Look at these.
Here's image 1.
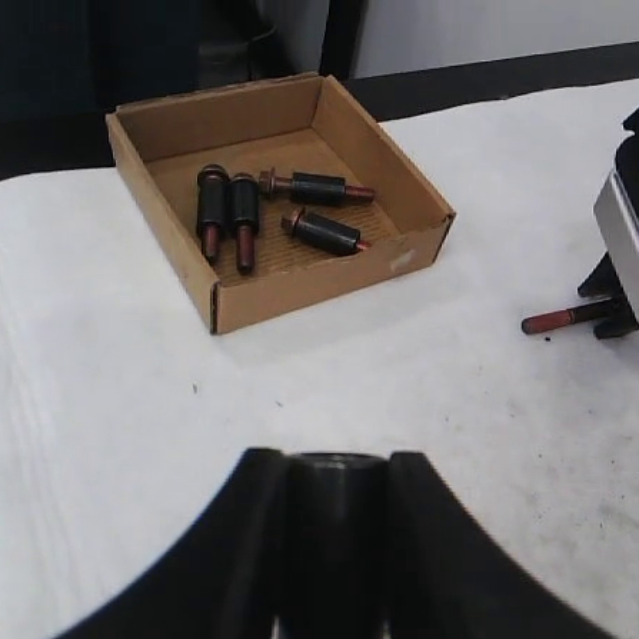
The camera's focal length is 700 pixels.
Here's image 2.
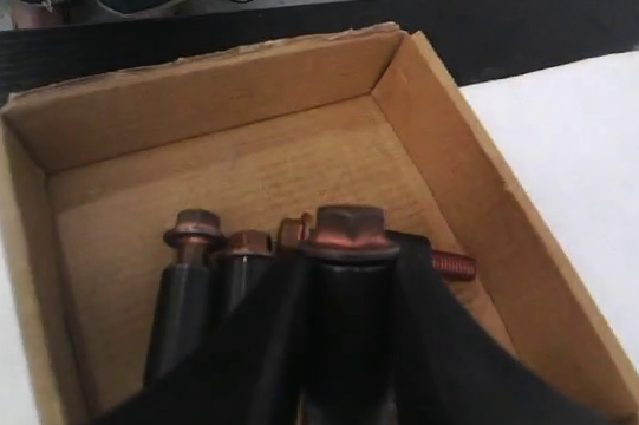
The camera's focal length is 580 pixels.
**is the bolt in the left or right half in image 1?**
right

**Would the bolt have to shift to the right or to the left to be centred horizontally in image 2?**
right

